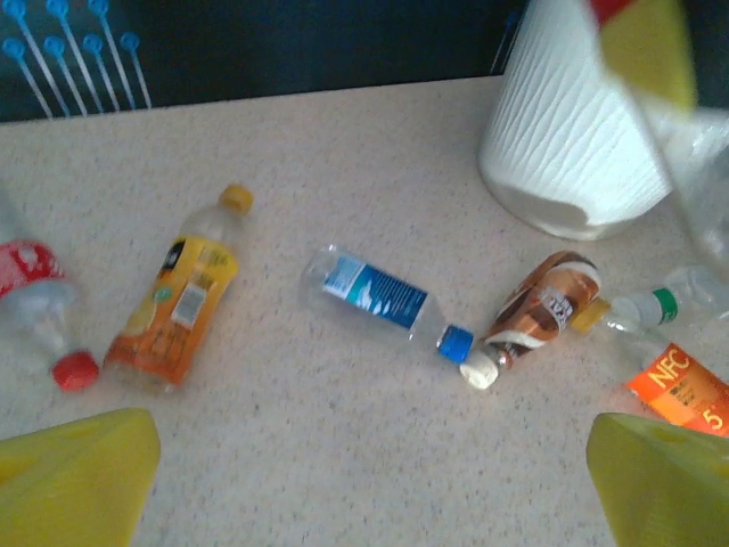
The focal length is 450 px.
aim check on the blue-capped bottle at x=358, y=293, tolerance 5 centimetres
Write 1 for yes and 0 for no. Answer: 0
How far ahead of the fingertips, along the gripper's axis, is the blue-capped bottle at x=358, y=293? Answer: 10.6 inches
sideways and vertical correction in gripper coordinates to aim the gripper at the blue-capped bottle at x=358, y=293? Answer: left 0.5 inches, down 4.7 inches
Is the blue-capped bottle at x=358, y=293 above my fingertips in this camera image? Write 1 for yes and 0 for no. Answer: 1
